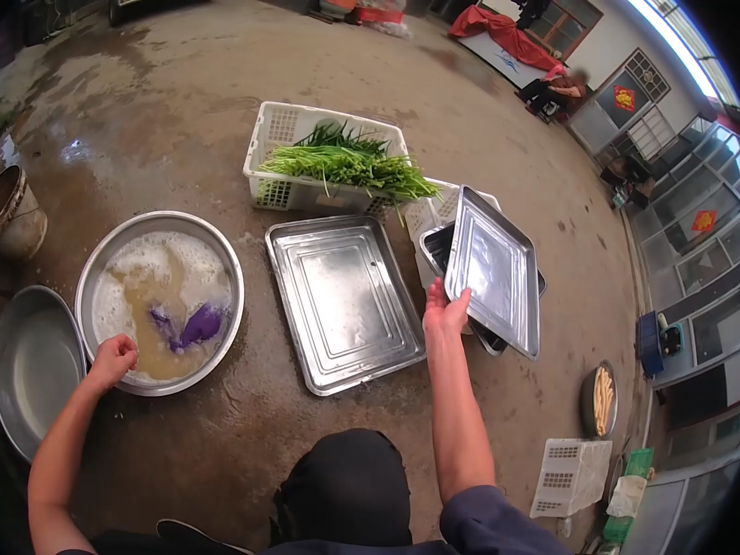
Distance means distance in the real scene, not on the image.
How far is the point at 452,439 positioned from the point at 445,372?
104 mm

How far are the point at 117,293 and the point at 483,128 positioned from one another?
1930 mm

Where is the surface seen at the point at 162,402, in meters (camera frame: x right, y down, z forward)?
(-0.440, 0.269, 0.446)

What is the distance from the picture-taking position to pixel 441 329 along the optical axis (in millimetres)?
447

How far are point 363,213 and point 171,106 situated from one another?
87.1cm

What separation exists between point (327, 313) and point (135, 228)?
0.529 meters

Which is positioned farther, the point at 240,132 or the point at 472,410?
the point at 240,132

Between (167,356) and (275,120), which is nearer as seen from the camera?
(167,356)

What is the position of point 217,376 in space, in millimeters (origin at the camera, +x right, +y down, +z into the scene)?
(-331, 217, 528)

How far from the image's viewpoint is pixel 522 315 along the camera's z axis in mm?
672

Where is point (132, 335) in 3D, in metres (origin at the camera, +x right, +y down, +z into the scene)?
(-0.490, 0.118, 0.428)

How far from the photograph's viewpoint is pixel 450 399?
0.380m

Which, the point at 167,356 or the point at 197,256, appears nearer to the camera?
the point at 167,356

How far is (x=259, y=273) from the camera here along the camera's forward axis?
66.3cm

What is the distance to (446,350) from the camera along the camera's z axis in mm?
427

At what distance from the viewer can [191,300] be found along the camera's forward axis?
0.517 meters

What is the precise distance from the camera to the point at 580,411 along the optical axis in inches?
36.24

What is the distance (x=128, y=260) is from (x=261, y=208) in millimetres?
385

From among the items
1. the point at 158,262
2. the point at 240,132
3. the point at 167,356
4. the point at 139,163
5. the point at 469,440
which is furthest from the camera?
the point at 240,132

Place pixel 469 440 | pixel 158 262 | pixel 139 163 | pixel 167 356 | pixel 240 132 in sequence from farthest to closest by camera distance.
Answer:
pixel 240 132
pixel 139 163
pixel 158 262
pixel 167 356
pixel 469 440

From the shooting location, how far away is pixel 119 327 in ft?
1.379

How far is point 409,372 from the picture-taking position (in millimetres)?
716

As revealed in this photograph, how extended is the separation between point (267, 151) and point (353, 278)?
1.692 feet
